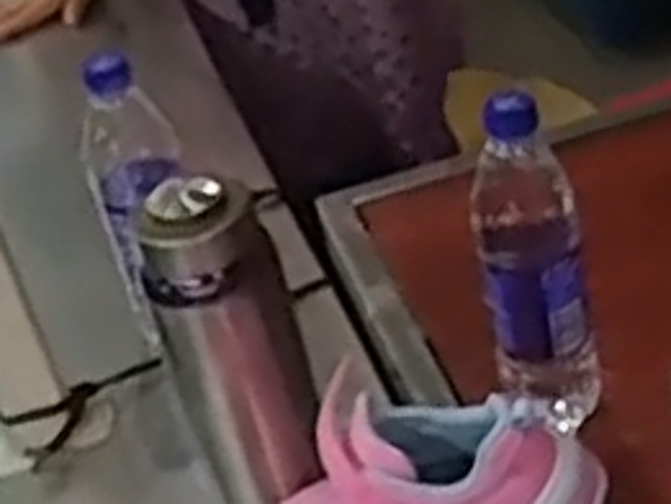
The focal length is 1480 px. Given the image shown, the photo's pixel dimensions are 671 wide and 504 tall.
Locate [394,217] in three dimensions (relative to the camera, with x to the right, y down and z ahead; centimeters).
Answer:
(4.6, -2.7, 114.2)

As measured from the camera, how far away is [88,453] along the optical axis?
107.7 cm

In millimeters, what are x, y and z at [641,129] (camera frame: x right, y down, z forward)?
(273, -110, 1306)

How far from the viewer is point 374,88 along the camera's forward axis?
174.3 cm

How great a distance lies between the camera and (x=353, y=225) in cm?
117.6

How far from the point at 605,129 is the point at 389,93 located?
17.80 inches

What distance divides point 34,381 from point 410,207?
295 mm

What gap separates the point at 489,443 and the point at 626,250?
56.9 centimetres

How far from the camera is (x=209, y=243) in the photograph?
85.0 cm

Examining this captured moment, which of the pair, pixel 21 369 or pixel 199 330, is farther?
pixel 21 369

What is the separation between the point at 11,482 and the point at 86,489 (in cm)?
4.9

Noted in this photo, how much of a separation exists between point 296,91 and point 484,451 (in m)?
1.033

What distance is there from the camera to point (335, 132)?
1828 millimetres

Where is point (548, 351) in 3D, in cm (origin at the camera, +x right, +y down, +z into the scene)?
(13.1, 6.1, 90.8)

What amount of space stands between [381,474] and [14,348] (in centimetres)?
32.0

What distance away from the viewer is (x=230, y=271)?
2.832 feet

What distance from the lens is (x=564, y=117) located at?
52.36 inches

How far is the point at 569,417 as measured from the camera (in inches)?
37.75

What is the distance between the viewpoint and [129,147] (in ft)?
3.616
